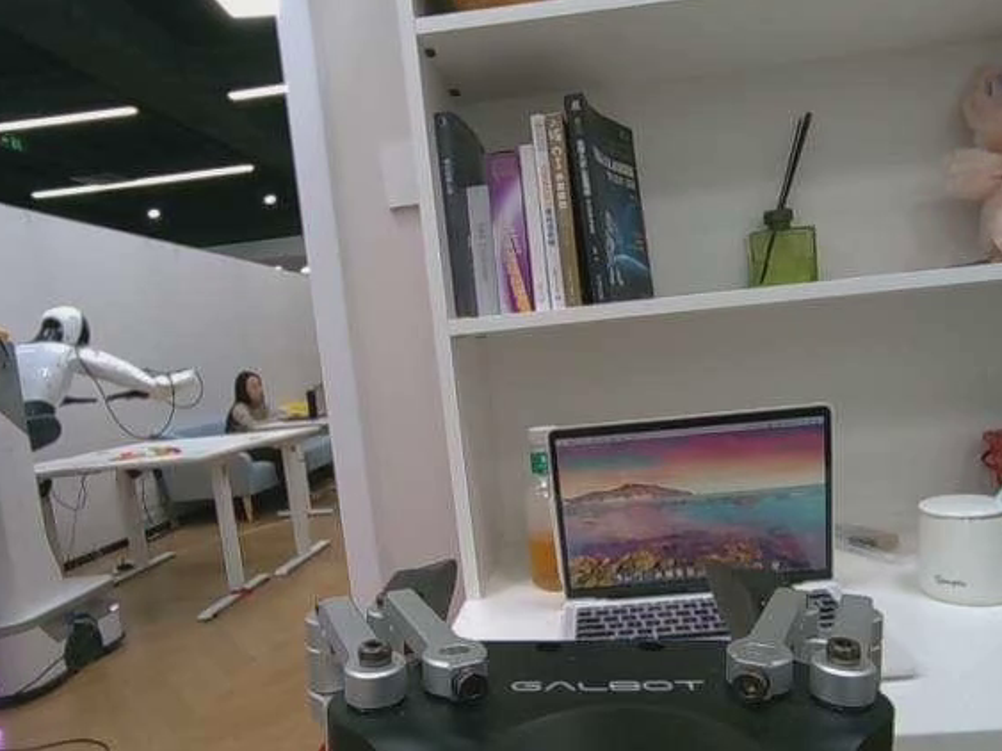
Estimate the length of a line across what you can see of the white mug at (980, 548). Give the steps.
Physical size ≈ 10.5 cm
Endpoints: (980, 495), (980, 604)
Size in pixels = 604 − 495 = 109 px
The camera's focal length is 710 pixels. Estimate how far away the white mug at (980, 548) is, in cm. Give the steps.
Distance = focal length × physical size ÷ size in pixels = 710 × 10.5 ÷ 109 = 68.4 cm
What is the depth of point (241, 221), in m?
3.62
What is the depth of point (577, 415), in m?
1.01
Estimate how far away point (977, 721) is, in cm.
48.4
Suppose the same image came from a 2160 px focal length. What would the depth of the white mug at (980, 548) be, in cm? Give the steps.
Distance = focal length × physical size ÷ size in pixels = 2160 × 10.5 ÷ 109 = 208.1 cm
